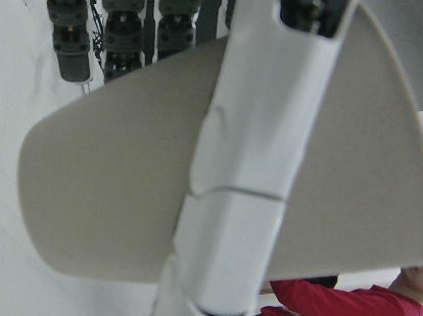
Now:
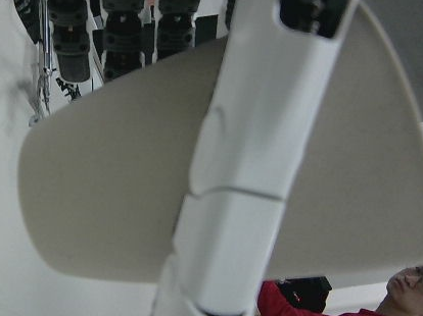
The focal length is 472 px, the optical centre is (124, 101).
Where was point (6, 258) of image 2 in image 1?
hidden
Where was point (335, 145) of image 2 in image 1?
moved
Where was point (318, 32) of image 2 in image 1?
on the gripper
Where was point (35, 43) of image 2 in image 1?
out of view
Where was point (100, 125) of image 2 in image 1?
moved
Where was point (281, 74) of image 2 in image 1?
moved
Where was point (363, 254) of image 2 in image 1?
moved
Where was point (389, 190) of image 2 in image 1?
moved
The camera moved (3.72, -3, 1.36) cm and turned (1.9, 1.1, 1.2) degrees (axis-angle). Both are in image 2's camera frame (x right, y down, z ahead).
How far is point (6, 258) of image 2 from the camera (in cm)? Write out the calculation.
Same point in image 1: hidden, so can't triangulate
Depth ~ 48.2 cm
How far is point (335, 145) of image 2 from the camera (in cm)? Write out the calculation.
Same point in image 1: it moved, so can't triangulate
Depth ~ 9.7 cm
